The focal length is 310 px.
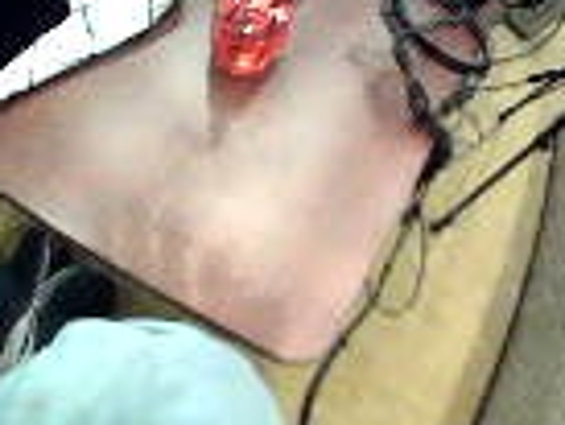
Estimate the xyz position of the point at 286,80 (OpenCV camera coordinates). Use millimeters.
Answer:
(4, -125, 293)

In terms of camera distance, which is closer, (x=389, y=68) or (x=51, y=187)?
(x=51, y=187)

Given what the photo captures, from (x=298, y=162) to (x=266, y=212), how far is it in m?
0.054

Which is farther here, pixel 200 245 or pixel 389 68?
pixel 389 68

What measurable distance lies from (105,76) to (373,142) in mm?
248

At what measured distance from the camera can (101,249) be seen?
21.1 cm

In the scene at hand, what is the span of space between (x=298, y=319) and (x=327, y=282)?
38 mm

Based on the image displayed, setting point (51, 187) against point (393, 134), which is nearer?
point (51, 187)

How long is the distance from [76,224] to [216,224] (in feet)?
0.355

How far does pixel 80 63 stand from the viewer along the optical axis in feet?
0.821

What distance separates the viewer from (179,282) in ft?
0.709

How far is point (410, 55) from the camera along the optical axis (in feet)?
1.150

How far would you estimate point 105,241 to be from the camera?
0.213 meters

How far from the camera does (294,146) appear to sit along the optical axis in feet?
0.894

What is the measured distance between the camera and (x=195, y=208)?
236mm

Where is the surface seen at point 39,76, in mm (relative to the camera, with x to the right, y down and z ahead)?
(-204, -135, 222)

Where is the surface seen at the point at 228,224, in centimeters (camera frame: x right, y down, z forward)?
(-4.0, 0.8, 23.8)

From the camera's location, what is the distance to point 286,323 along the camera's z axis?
0.221m

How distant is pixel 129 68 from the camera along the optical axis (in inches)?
10.27

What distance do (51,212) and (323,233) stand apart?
0.216 meters

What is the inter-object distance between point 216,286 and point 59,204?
141mm
